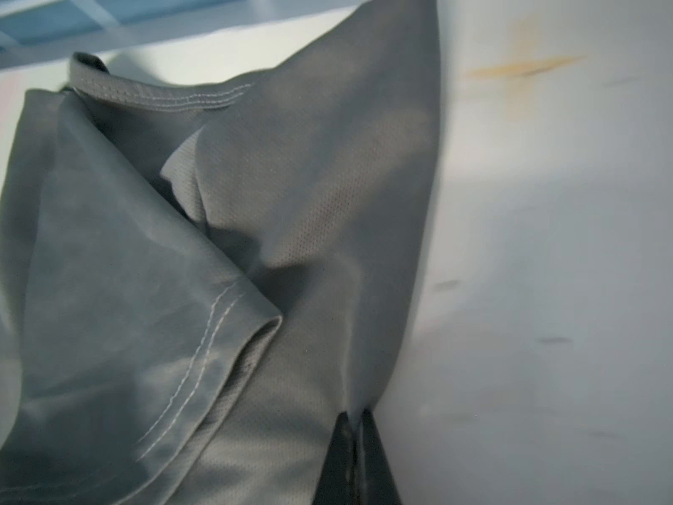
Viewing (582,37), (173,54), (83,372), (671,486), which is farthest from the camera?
(173,54)

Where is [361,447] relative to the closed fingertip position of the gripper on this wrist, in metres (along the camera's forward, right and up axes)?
(-0.018, 0.002, 0.005)

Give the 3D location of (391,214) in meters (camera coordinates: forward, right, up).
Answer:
(0.102, 0.020, 0.012)

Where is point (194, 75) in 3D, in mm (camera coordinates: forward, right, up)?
(151, -71, 83)

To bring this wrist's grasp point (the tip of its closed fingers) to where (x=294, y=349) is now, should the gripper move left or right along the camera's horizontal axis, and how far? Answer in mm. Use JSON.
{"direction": "left", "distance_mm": 19}

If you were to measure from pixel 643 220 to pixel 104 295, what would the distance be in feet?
0.660

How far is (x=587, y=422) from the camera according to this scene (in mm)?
76

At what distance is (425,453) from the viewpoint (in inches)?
3.49

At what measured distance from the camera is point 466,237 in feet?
0.313

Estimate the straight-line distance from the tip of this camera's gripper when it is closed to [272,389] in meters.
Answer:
0.029

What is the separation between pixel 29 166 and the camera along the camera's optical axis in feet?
0.561

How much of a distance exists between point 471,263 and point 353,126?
0.063 meters

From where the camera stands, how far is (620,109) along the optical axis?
0.087m

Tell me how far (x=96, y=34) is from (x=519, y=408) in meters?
0.315

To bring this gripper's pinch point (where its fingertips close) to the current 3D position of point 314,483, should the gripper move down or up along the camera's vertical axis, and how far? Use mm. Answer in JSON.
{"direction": "down", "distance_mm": 20}

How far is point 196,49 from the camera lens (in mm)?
155

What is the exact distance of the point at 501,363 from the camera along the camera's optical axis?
86 mm

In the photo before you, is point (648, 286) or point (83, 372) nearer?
point (648, 286)

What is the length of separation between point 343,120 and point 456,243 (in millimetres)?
60

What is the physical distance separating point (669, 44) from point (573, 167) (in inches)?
1.79

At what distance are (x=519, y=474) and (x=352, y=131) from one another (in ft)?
0.383

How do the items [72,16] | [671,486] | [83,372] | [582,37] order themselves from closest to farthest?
[671,486] → [582,37] → [83,372] → [72,16]

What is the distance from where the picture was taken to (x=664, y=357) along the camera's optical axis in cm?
7.3

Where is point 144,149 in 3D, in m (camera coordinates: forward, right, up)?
(0.150, -0.096, 0.048)

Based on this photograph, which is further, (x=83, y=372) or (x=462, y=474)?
(x=83, y=372)

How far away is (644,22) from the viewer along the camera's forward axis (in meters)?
0.089
